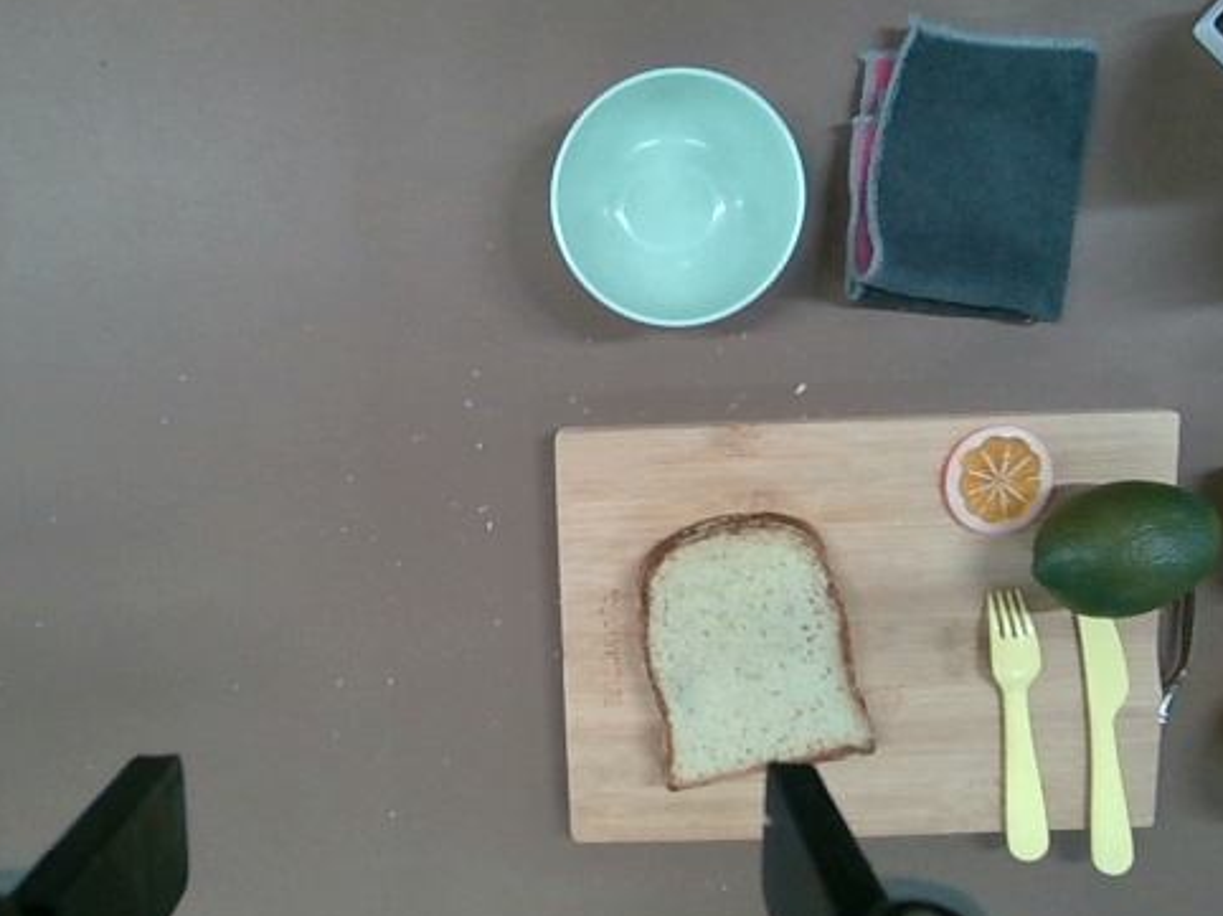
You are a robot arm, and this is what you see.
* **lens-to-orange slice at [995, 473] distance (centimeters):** 51.0
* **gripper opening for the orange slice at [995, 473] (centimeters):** 5.7
